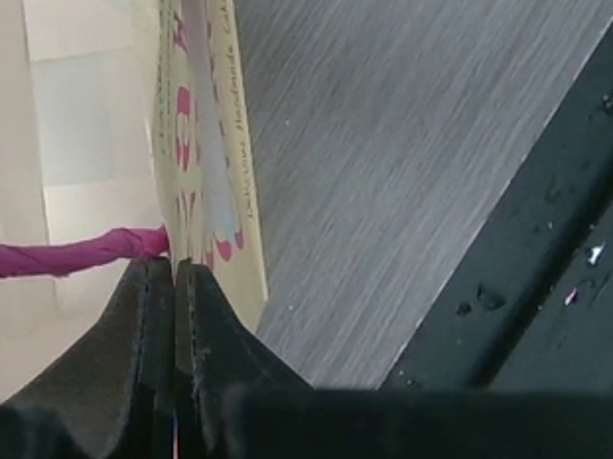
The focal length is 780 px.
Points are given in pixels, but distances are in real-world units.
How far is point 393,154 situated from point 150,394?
12.45 inches

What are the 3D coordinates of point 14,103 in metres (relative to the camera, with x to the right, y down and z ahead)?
(-0.145, -0.063, 0.368)

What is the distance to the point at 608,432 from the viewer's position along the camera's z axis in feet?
0.12

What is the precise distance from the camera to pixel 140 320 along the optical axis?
0.11 metres

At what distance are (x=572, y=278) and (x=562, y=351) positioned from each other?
0.04 metres

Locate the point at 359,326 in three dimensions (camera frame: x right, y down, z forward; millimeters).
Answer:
(25, 48, 399)

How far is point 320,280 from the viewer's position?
39.7 centimetres

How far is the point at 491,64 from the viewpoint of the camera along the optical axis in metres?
0.38

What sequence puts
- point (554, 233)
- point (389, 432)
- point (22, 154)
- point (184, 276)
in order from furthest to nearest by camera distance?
point (554, 233) > point (22, 154) > point (184, 276) > point (389, 432)

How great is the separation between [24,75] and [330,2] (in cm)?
16.0

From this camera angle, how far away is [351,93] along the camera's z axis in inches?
15.20

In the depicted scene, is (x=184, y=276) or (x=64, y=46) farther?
(x=64, y=46)

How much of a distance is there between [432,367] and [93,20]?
0.25 meters

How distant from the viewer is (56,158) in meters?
0.39

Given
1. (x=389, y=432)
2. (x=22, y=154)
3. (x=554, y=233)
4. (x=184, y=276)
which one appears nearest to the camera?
(x=389, y=432)

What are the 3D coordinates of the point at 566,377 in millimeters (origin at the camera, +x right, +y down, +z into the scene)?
(123, 70, 397)

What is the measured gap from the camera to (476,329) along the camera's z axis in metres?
0.41

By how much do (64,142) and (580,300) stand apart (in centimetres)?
26.7

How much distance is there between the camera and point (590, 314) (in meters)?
0.39

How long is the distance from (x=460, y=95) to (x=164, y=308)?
297 millimetres

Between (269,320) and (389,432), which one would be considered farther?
(269,320)

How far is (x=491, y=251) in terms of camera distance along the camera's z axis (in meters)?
0.41

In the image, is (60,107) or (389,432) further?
(60,107)
